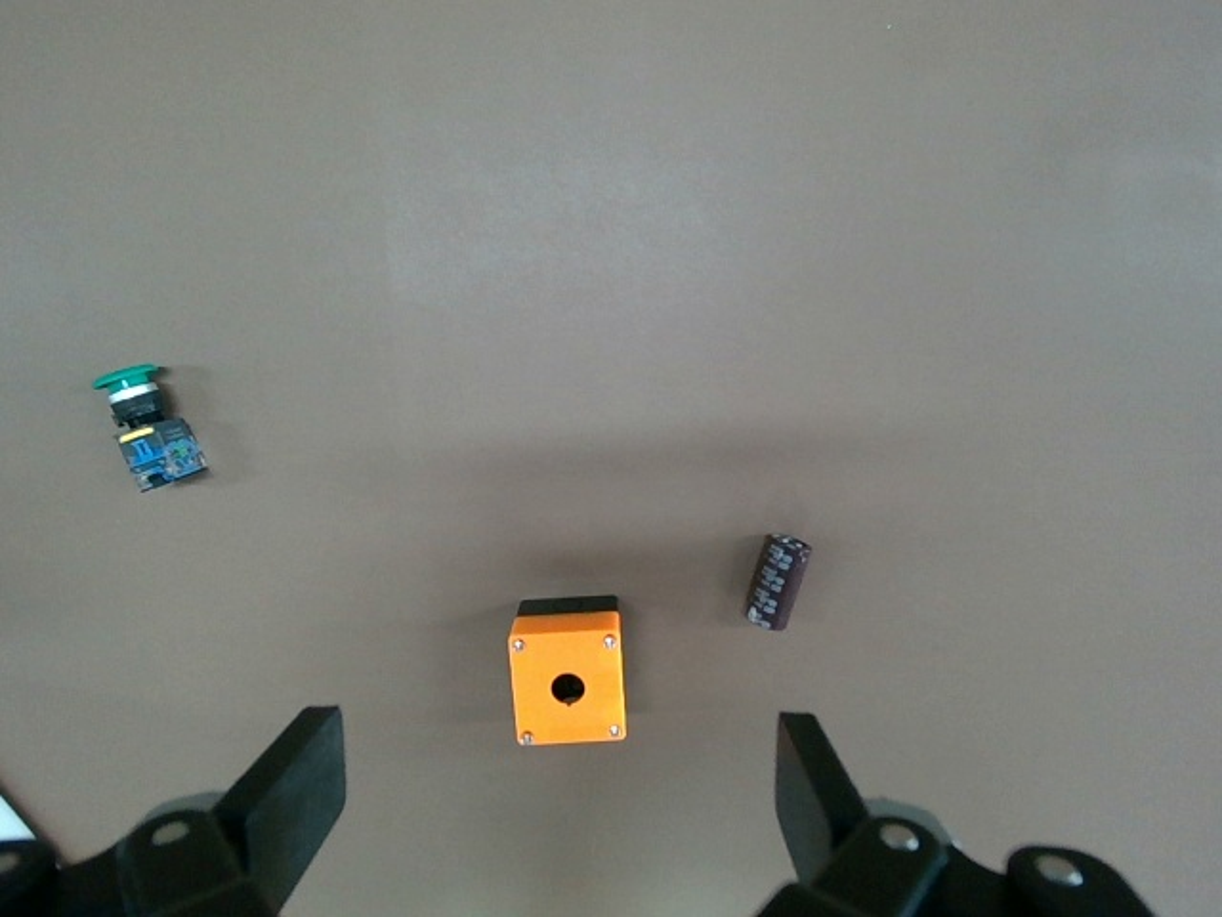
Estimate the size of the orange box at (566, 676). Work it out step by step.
Actual size ≈ 9.4 cm
Edge pixels: (562, 600), (570, 741)
Size in the image = sqrt((570 - 562)^2 + (741 - 600)^2) = 141 px
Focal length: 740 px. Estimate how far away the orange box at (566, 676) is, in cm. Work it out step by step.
Distance = focal length * actual size / size in the image = 740 * 9.4 / 141 = 49.3 cm
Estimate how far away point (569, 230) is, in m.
0.483
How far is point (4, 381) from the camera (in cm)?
49.6
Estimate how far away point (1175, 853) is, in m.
0.584
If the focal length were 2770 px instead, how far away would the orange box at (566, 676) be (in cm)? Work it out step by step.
Distance = focal length * actual size / size in the image = 2770 * 9.4 / 141 = 184.7 cm
